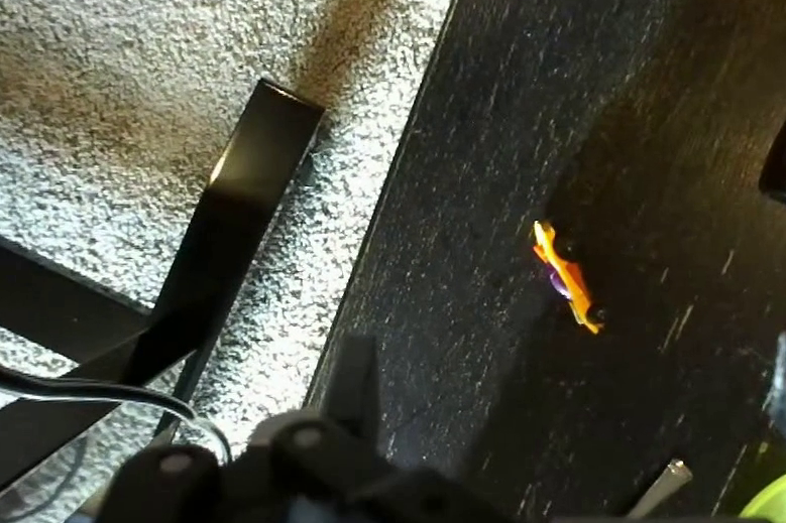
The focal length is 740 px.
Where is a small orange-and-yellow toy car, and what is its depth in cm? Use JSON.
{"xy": [563, 270], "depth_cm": 42.6}
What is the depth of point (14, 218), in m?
0.86
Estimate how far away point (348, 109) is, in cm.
84.0
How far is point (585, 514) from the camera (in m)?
0.47
